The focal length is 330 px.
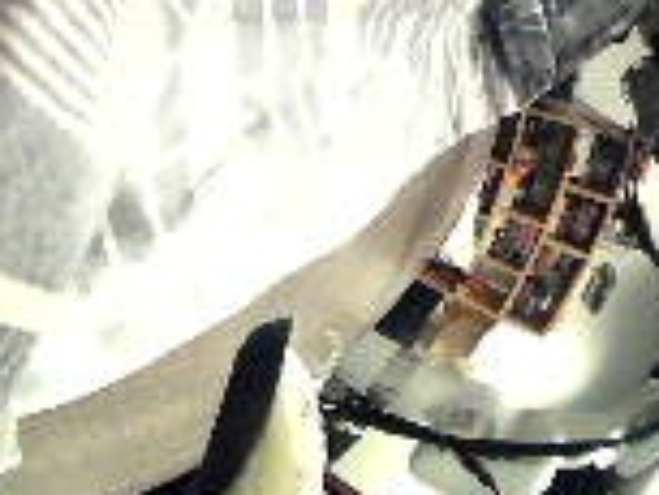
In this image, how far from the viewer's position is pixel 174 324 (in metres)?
0.106

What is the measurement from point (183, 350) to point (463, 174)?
50.0 centimetres

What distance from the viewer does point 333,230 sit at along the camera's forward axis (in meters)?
0.159

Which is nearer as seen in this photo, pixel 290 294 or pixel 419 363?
pixel 290 294

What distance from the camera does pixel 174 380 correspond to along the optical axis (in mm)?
158

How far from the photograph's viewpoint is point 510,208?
2238 millimetres

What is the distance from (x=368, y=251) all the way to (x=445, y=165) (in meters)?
0.180

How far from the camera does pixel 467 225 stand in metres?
1.762

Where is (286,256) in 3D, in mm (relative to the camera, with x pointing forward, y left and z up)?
(138, 17, -4)

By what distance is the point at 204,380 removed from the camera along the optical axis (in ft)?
0.595

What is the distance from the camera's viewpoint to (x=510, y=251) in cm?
246.3

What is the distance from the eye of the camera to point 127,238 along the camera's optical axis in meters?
0.072

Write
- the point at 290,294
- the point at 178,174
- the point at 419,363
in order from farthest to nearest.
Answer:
1. the point at 419,363
2. the point at 290,294
3. the point at 178,174

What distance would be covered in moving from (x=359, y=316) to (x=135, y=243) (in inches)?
12.34

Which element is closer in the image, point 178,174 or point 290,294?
point 178,174

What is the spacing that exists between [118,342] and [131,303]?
16mm

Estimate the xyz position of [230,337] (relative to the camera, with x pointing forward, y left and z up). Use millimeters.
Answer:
(175, 48, -50)

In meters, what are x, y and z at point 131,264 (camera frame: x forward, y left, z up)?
(0.077, 0.049, -0.008)

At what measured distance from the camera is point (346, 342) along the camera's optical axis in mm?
384

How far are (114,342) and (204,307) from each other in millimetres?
33

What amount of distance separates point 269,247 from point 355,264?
0.149 metres

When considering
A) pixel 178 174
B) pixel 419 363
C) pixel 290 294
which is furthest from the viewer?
pixel 419 363
